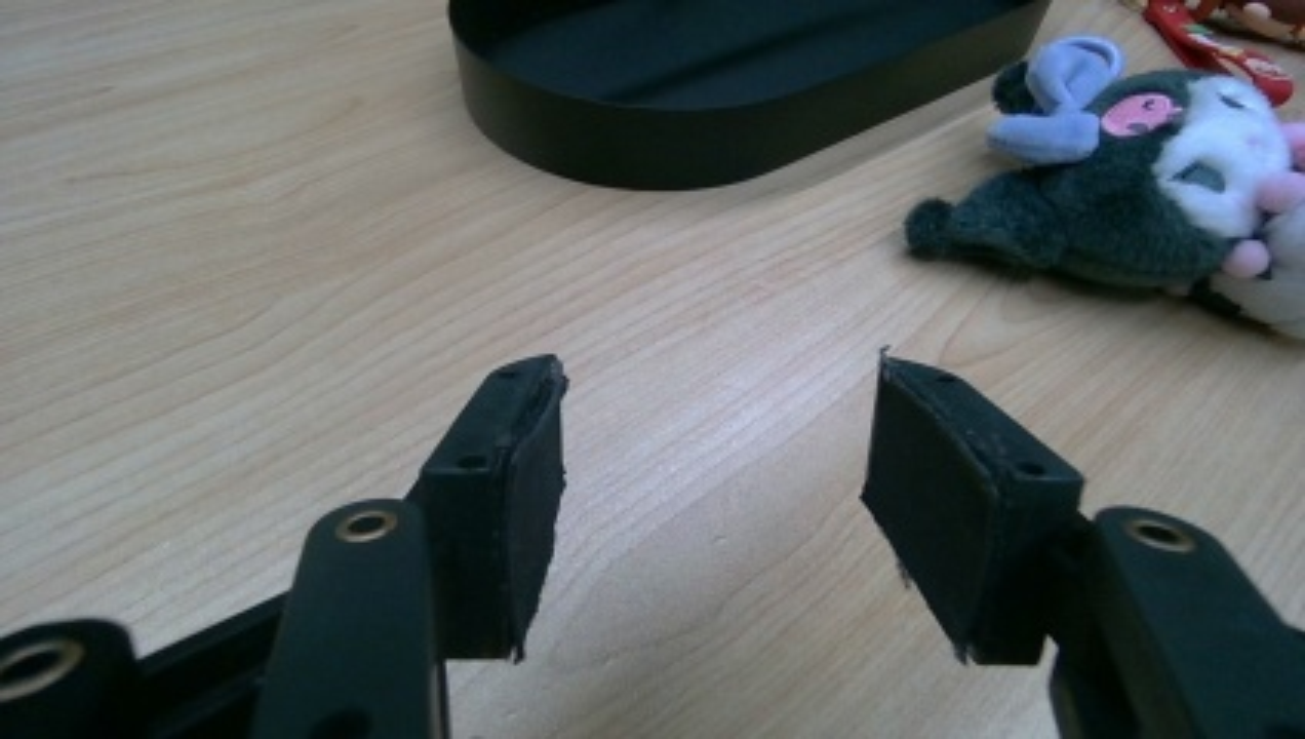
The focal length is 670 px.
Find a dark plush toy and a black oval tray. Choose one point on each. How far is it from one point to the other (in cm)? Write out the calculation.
Dark plush toy: pixel (1140, 186), depth ≈ 17.9 cm
Black oval tray: pixel (740, 130), depth ≈ 22.0 cm
Offset in the image plane ≈ 10.7 cm
Depth offset = 22.0 − 17.9 = 4.1 cm
Straight-line distance = √(offset in the image plane² + depth offset²) = √(10.7² + 4.1²) = 11.5 cm
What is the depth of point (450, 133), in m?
0.25
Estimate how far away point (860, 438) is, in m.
0.17
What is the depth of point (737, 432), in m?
0.17
